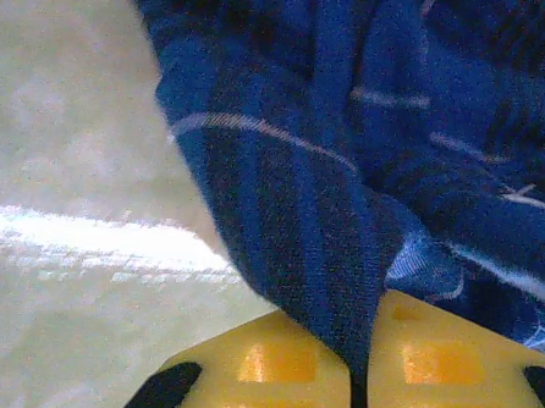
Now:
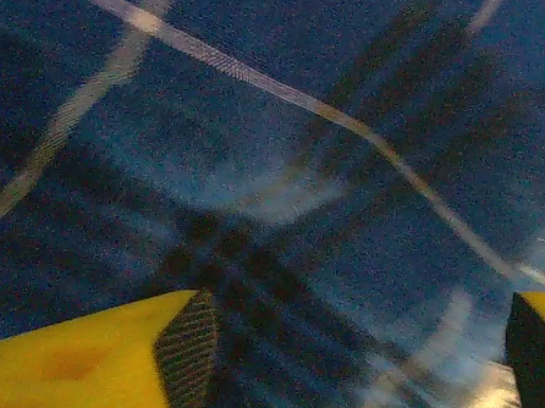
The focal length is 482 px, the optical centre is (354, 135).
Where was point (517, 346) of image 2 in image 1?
on the gripper
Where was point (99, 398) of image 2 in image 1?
on the gripper
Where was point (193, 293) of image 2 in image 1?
on the gripper
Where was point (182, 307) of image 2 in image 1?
on the gripper
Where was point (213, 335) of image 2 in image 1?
on the gripper
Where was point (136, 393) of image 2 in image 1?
on the gripper
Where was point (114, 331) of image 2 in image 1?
on the gripper
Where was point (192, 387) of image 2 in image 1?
on the gripper
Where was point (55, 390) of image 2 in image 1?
on the gripper
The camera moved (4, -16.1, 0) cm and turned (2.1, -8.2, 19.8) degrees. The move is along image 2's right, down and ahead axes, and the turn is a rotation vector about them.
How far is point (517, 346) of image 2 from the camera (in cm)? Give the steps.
In image 1: it moves with the camera, so can't triangulate
Estimated depth: about 8.8 cm
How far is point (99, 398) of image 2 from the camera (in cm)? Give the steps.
In image 1: it moves with the camera, so can't triangulate
Estimated depth: about 5.6 cm
